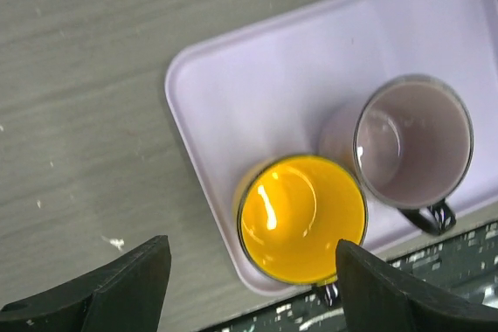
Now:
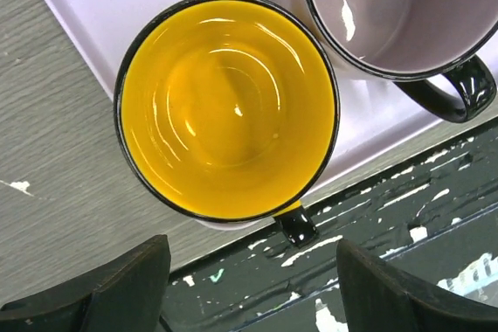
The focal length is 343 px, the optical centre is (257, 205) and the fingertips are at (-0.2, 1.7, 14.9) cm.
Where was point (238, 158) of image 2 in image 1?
[280, 243]
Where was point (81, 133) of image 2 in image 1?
[171, 211]
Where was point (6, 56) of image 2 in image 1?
[136, 154]
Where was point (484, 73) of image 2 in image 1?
[449, 210]
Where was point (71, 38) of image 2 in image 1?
[187, 149]
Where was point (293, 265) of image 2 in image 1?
[308, 330]
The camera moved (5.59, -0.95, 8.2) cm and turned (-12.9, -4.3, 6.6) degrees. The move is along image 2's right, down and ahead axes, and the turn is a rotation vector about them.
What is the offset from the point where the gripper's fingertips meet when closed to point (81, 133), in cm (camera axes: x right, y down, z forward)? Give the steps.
In image 1: (171, 211)
Lens distortion: small
Without the rotation = (171, 211) rotated by (12.9, 4.3, -6.6) degrees = (193, 142)
Parallax in x = 193 − 81 = 112 px
Pixels from centre = 193 − 257 = -64 px
Depth = (focal length × move right − pixels from centre × move ahead) ÷ parallax = (343 × 5.59 − (-64) × 8.2) ÷ 112 = (1917.37 − (-524.8)) ÷ 112 = 2442.17 ÷ 112 = 21.8 cm
Right of the camera ≈ -11.3 cm
Down from the camera ≈ -4.7 cm
Offset = (right, down, depth) − fingertips = (-11.3, -4.7, 21.8) − (-0.2, 1.7, 14.9) = (-11.1, -6.4, 6.9) cm
Would closing now pinch that exact spot? no
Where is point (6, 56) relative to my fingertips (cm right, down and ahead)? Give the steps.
In image 1: (136, 154)
Lens distortion: small
Without the rotation = (136, 154) rotated by (12.9, 4.3, -6.6) degrees = (149, 87)
Parallax in x = 149 − 6 = 143 px
Pixels from centre = 149 − 257 = -108 px
Depth = (focal length × move right − pixels from centre × move ahead) ÷ parallax = (343 × 5.59 − (-108) × 8.2) ÷ 143 = (1917.37 − (-885.6)) ÷ 143 = 2802.97 ÷ 143 = 19.6 cm
Right of the camera ≈ -14.5 cm
Down from the camera ≈ -8.7 cm
Offset = (right, down, depth) − fingertips = (-14.5, -8.7, 19.6) − (-0.2, 1.7, 14.9) = (-14.3, -10.4, 4.7) cm
Would closing now pinch that exact spot? no
